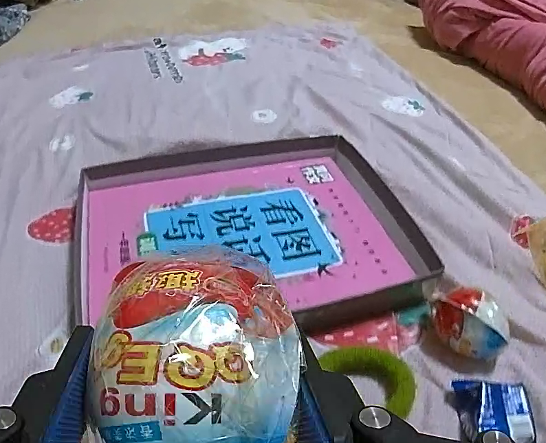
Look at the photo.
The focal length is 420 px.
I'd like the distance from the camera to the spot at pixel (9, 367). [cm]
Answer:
26.3cm
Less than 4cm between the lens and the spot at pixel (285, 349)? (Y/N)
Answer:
N
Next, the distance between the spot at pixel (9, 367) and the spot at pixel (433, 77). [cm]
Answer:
84.5cm
